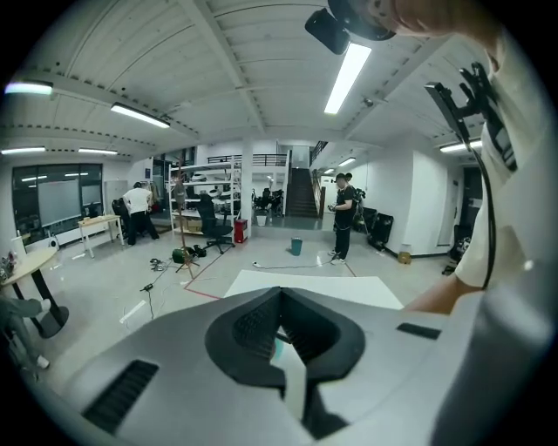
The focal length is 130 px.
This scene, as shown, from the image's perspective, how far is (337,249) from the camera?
2759mm

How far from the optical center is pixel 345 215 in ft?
8.079

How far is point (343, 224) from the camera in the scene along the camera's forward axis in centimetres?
252.6
